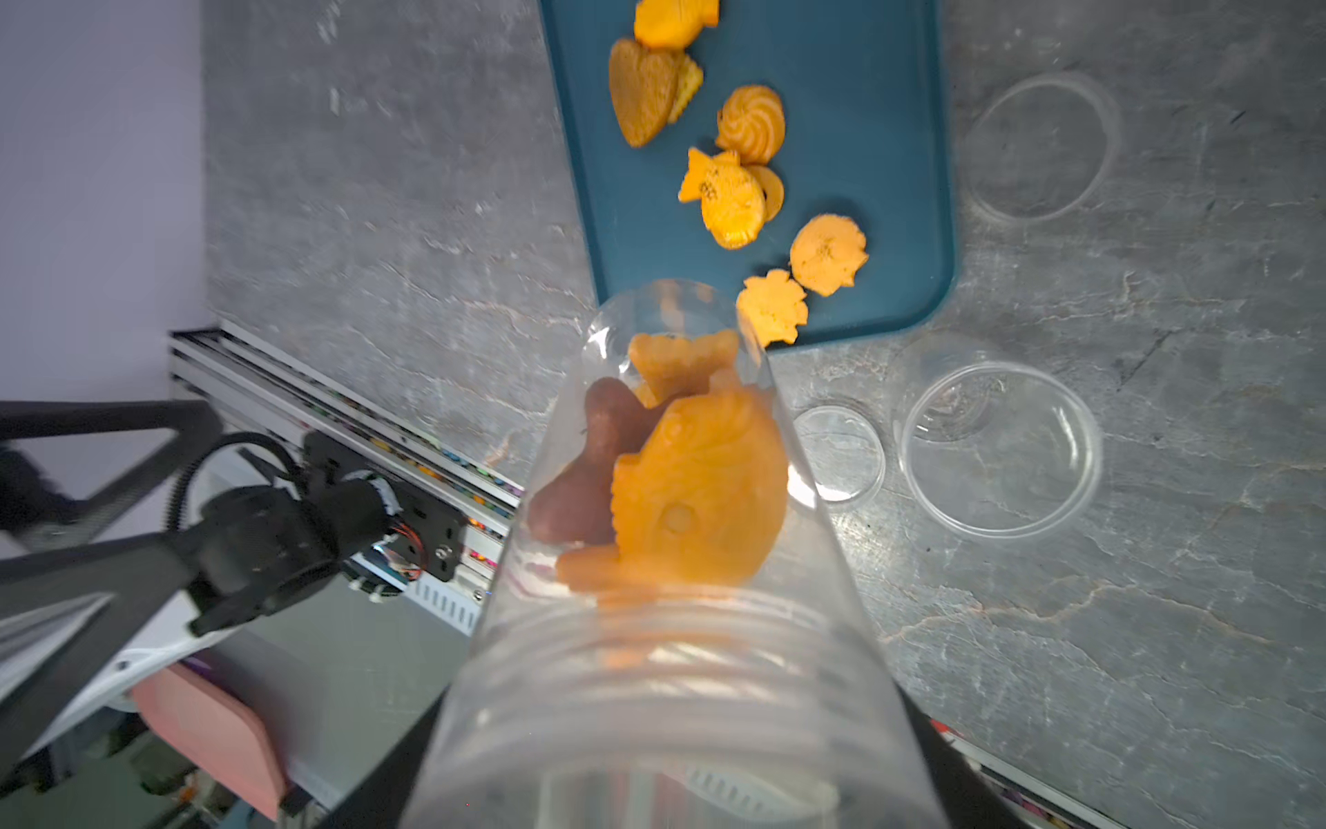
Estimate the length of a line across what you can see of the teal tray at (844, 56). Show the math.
Actual size ≈ 23.1 cm
Edges: (572, 172), (949, 172)
Size in pixels = 949 - 572 = 377 px
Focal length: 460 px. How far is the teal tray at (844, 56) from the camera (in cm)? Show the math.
Depth = focal length × actual size / size in pixels = 460 × 23.1 / 377 = 28.2 cm
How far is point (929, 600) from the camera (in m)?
0.31
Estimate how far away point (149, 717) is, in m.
0.66
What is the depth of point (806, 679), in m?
0.07
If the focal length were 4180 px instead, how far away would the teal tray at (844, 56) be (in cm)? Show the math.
Depth = focal length × actual size / size in pixels = 4180 × 23.1 / 377 = 256.1 cm
